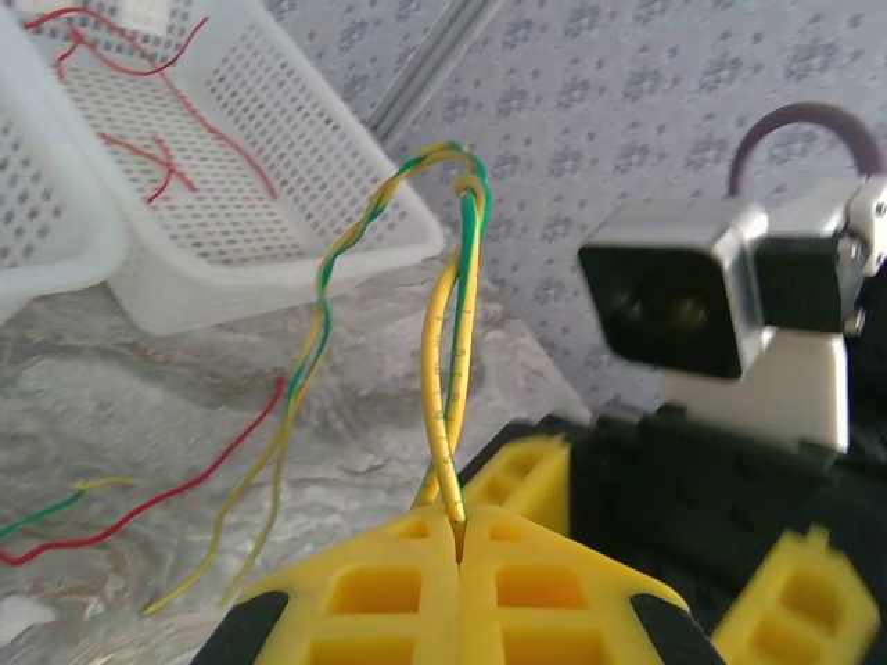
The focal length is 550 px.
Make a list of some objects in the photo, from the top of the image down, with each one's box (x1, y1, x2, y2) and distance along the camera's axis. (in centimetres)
white plastic basket: [0, 0, 444, 335], 42.6 cm
white plastic basket: [0, 17, 126, 324], 24.1 cm

